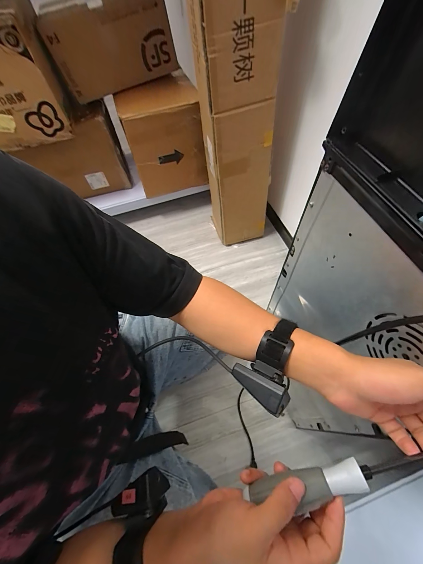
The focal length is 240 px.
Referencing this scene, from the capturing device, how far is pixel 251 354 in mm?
286

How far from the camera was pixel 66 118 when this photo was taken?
0.823 m

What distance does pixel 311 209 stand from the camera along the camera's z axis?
34.2 centimetres

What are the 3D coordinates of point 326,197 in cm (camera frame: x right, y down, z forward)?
(14.8, -10.8, 30.9)

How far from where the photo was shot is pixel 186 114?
2.947 feet

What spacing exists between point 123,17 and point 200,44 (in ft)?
1.441

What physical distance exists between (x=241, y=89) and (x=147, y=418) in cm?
84.4

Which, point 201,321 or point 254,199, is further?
point 254,199

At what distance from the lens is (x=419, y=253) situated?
208mm

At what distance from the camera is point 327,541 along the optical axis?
190 millimetres

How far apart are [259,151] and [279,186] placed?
937mm

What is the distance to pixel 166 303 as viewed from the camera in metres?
0.310

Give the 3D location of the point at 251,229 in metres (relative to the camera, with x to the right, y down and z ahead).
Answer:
(0.185, -0.240, 1.104)

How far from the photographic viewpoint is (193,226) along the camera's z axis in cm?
123.8

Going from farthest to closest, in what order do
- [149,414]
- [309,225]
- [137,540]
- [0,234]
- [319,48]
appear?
[319,48]
[149,414]
[309,225]
[137,540]
[0,234]

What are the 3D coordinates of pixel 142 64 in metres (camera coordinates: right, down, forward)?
(-0.256, -0.800, 0.908)

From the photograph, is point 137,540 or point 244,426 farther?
point 244,426

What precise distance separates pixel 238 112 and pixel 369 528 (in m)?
1.177

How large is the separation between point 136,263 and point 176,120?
0.857 metres

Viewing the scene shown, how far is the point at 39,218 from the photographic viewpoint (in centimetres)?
20.5

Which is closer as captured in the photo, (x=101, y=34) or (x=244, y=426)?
(x=244, y=426)

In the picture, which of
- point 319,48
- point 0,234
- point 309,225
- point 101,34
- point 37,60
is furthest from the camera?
point 101,34

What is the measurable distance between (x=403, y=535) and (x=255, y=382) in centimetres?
71.5
